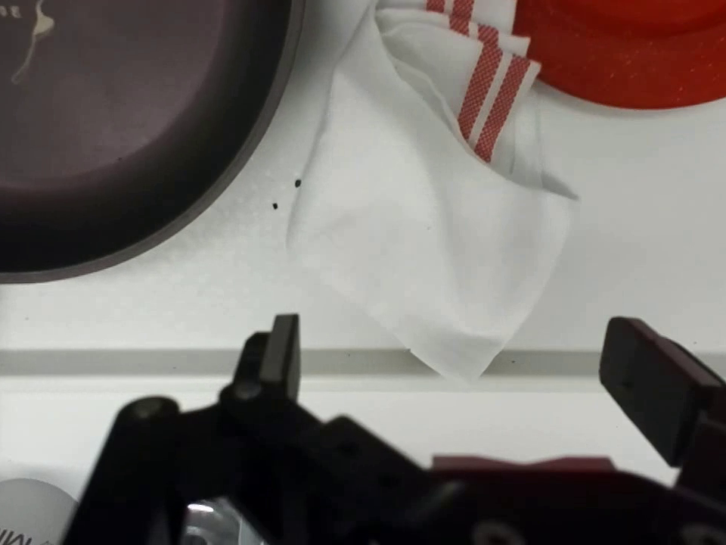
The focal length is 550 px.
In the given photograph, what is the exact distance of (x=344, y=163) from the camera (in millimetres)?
300

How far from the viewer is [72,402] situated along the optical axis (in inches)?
14.71

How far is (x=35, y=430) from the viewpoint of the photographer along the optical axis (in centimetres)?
38.2

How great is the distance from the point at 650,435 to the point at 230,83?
24.9 cm

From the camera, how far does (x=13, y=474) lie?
15.61 inches

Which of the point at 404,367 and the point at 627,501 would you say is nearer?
the point at 627,501

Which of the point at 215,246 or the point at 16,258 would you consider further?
the point at 215,246

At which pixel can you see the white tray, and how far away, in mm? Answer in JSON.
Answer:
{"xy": [676, 250], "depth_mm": 358}

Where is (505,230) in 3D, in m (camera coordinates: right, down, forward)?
(0.077, -0.023, 0.304)

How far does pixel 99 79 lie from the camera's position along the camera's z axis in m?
0.294

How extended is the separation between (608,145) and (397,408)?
0.217 m

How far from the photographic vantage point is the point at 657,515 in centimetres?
8.7

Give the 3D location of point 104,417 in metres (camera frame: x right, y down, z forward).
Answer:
(-0.180, 0.101, 0.380)

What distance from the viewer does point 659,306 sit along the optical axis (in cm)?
37.3

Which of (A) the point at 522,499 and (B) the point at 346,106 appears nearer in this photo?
(A) the point at 522,499

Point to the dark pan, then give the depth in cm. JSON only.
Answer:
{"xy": [162, 182], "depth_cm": 30.2}

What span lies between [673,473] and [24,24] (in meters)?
0.516

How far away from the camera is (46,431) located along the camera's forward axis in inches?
15.06

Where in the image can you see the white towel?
[419,197]

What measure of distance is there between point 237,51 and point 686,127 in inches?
10.13
